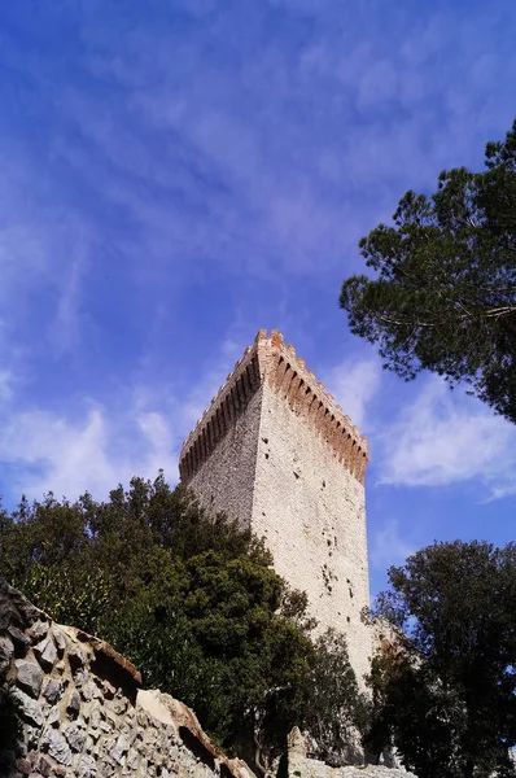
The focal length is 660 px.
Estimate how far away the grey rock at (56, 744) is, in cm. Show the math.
Edges: (43, 733), (71, 760)
Physical size ~ 30.4 cm
Apparent size = sqrt((71 - 43)**2 + (760 - 733)**2) = 39 px
Distance from the camera = focal length * physical size / apparent size = 660 * 30.4 / 39 = 514.5 cm
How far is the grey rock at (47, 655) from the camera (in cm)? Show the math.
Edges: (39, 642), (51, 668)
Physical size ~ 22.9 cm
Apparent size = sqrt((51 - 39)**2 + (668 - 642)**2) = 29 px
Distance from the camera = focal length * physical size / apparent size = 660 * 22.9 / 29 = 521.2 cm
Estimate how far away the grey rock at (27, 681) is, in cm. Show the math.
Edges: (30, 659), (30, 696)
Physical size ~ 27.5 cm
Apparent size = 696 - 659 = 37 px
Distance from the camera = focal length * physical size / apparent size = 660 * 27.5 / 37 = 490.5 cm
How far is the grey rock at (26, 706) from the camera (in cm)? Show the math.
Edges: (14, 686), (41, 725)
Physical size ~ 34.8 cm
Apparent size = sqrt((41 - 14)**2 + (725 - 686)**2) = 47 px
Distance from the camera = focal length * physical size / apparent size = 660 * 34.8 / 47 = 488.7 cm
